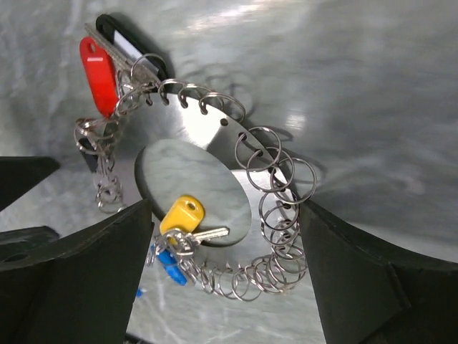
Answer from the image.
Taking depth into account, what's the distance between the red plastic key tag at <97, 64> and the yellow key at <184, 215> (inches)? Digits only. 4.2
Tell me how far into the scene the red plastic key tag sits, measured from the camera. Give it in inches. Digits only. 6.0
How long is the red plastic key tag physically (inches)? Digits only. 1.7
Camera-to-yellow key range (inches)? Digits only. 7.6
